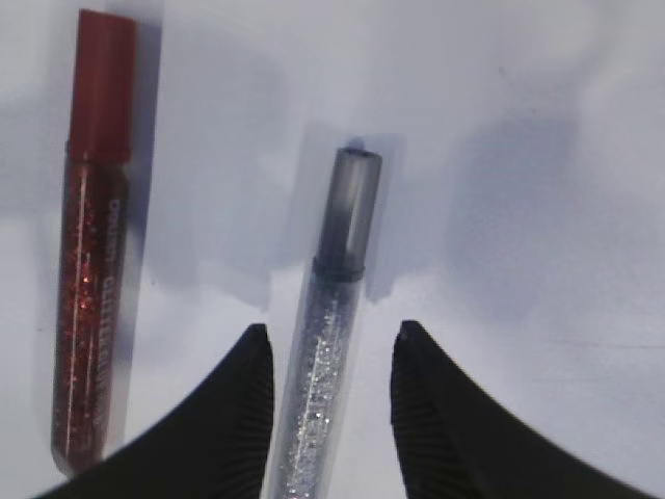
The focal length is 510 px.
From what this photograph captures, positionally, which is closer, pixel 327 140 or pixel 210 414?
pixel 210 414

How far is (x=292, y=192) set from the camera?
13.5cm

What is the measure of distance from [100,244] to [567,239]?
0.405ft

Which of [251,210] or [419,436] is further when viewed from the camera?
[251,210]

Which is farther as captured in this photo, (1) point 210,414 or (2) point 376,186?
(2) point 376,186

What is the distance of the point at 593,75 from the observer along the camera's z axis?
129 millimetres

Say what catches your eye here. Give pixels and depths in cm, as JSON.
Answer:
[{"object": "red glitter glue", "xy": [92, 261], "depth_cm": 12.7}]

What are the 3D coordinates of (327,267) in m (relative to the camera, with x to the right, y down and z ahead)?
(-0.002, 0.010, 0.132)

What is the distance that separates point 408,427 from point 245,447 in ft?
0.107

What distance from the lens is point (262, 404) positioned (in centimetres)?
10.3

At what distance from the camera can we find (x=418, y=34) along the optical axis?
0.407 feet

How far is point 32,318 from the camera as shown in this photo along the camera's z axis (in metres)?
0.144

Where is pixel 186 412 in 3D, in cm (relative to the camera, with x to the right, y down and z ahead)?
(-2.3, 2.9, 8.1)

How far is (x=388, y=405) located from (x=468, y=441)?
0.293 ft

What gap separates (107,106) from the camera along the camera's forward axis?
0.117m

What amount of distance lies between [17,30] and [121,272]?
0.063 meters

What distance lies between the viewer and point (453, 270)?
144 millimetres

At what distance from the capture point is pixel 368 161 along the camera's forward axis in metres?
0.125
